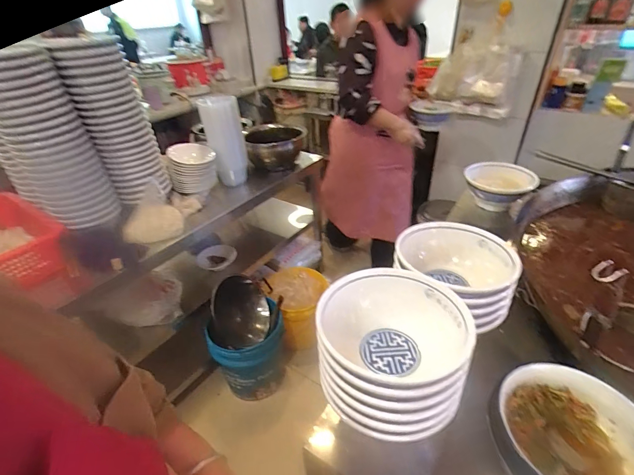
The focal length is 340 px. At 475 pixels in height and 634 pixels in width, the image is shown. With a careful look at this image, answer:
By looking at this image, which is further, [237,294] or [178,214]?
[237,294]

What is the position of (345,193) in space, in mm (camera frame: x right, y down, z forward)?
(161, -249, 1914)

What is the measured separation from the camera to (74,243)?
1066 millimetres

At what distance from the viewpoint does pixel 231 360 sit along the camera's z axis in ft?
4.21

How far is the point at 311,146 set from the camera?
1.86m

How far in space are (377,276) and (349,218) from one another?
1.53 metres

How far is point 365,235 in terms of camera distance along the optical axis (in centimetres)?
202.2

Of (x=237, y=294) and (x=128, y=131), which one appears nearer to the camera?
(x=128, y=131)

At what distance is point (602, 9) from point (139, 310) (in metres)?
2.53

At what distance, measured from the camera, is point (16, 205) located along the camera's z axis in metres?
1.05

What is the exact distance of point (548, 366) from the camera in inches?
20.86

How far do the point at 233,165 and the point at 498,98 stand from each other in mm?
1353

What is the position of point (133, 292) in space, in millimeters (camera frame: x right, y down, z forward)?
(-632, 190, 1161)

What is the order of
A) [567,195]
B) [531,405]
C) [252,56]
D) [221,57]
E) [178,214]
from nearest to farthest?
[531,405]
[567,195]
[178,214]
[252,56]
[221,57]

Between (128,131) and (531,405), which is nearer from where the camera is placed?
(531,405)

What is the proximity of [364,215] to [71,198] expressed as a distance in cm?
136.6

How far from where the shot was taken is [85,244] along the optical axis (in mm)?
1071

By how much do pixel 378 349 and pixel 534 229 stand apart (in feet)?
2.14

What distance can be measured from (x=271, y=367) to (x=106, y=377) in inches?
46.21

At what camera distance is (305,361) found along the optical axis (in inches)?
64.66

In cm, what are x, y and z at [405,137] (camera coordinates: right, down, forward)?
(37.3, -41.9, 141.3)

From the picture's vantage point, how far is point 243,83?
7.843 feet

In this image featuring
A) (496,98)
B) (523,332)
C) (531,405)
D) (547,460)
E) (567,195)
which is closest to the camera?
(547,460)
